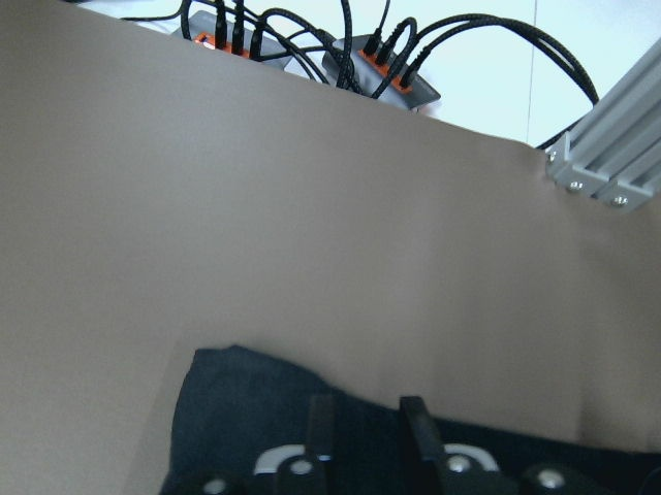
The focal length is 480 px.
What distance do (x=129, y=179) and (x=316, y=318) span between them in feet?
0.44

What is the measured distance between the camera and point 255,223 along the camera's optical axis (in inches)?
10.68

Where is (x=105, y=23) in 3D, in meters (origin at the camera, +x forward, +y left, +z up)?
(0.324, 0.152, 0.153)

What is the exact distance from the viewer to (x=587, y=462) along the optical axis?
0.23 m

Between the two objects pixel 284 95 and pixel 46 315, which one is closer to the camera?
pixel 46 315

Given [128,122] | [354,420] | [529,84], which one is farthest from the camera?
[529,84]

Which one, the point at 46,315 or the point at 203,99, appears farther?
the point at 203,99

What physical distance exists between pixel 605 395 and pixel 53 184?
32.2cm

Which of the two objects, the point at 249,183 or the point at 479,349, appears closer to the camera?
the point at 479,349

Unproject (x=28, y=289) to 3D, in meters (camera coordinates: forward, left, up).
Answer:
(0.234, 0.147, -0.019)

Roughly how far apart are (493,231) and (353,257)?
3.51 inches

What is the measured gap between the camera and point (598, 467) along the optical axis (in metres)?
0.23

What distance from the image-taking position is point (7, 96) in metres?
0.29

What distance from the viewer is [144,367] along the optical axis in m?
0.22

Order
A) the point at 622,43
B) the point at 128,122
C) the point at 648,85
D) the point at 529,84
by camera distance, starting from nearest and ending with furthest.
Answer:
the point at 648,85
the point at 128,122
the point at 529,84
the point at 622,43

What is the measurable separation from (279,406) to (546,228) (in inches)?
7.71

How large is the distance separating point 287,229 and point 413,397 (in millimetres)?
132

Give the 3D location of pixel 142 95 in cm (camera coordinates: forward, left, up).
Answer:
(30.1, 11.9, 9.7)

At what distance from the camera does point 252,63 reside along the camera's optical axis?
0.32 metres

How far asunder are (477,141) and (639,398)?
178 mm

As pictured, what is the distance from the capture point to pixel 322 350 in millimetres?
242

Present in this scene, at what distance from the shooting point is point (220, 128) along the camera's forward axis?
0.30 metres

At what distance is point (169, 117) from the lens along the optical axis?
29.7 centimetres
